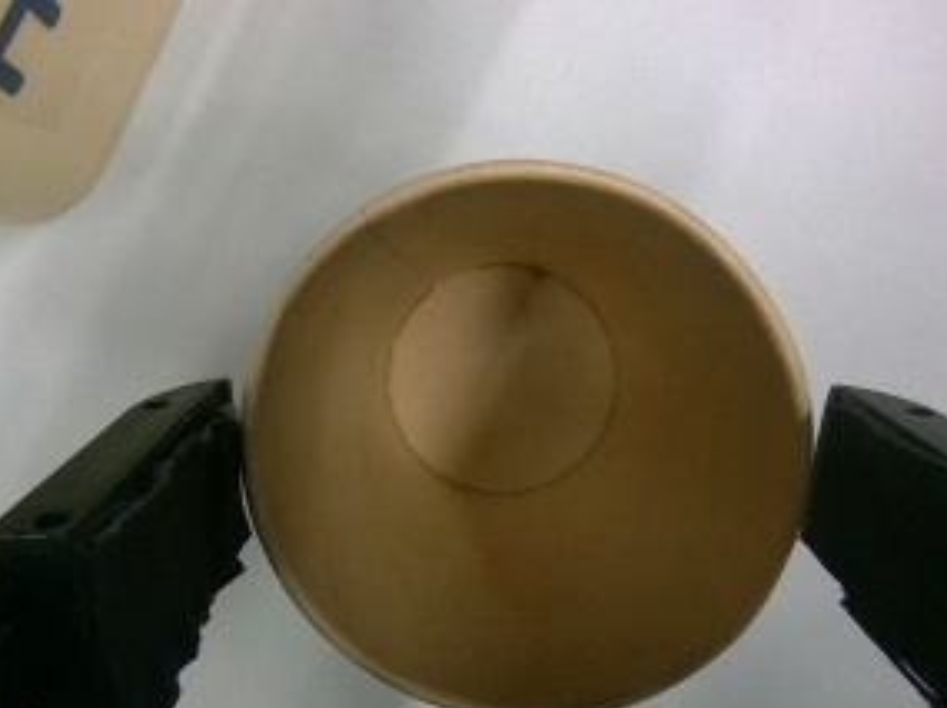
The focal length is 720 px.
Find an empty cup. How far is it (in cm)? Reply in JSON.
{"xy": [526, 440], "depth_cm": 16.8}
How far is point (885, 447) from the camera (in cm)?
8.2
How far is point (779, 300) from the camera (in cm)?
16.8
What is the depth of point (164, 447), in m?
0.081
